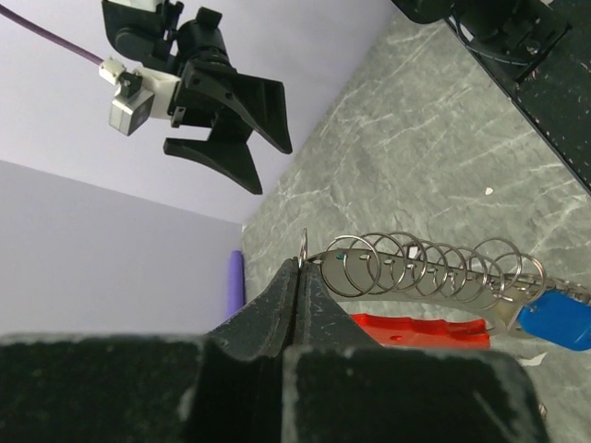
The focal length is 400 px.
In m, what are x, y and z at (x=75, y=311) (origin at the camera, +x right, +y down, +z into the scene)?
(-0.409, 0.168, 0.763)

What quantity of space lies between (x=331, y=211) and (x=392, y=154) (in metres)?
0.163

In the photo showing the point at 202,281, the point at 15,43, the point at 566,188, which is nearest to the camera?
the point at 566,188

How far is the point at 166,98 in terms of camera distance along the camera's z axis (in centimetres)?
43.1

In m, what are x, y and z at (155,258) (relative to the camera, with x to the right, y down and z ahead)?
(-0.315, 0.085, 0.921)

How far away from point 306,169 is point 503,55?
1.513 ft

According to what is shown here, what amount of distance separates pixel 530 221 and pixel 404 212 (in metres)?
0.180

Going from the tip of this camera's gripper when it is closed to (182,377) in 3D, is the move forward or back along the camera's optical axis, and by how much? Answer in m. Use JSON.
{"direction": "back", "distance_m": 0.116}

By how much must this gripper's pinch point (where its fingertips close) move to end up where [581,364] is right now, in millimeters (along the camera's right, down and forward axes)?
(226, 96, 153)

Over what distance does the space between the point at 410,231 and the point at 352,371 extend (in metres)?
0.503

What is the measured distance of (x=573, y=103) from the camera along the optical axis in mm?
360

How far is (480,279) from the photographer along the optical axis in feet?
0.551

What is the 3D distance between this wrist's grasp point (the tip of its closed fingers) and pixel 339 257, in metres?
0.015

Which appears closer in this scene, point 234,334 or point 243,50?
point 234,334

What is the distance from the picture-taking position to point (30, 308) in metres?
0.728

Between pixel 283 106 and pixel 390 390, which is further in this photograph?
pixel 283 106

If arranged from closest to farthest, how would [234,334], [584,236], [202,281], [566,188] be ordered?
[234,334] → [584,236] → [566,188] → [202,281]

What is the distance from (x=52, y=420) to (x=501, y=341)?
1.350 ft

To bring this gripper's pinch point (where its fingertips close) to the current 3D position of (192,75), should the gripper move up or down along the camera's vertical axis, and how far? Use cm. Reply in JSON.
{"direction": "up", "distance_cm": 15.6}

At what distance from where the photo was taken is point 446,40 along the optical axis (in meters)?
0.547

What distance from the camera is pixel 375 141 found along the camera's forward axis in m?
0.639

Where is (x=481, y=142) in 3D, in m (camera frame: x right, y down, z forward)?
(0.215, -0.091, 0.448)

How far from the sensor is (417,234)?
1.643 ft

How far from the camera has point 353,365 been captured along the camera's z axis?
0.106ft

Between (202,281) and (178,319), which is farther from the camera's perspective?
(202,281)

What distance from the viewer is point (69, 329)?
2.423ft

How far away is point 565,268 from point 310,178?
0.535m
